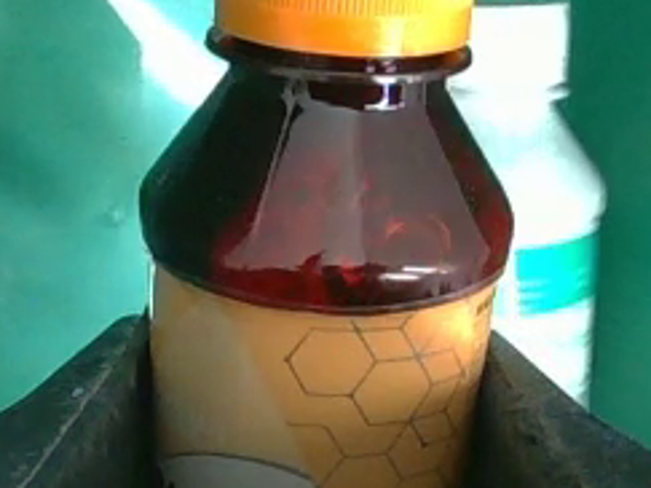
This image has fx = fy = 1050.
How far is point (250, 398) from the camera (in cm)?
11.7
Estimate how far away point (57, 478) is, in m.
0.09
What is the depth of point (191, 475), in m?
0.12
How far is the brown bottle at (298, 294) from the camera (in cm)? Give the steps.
Real size ~ 3.9 cm
Endpoints: (154, 294), (491, 294)
Size in pixels = 491 - 154 = 337 px
Depth = focal length * real size / size in pixels = 1050 * 3.9 / 337 = 12.2 cm
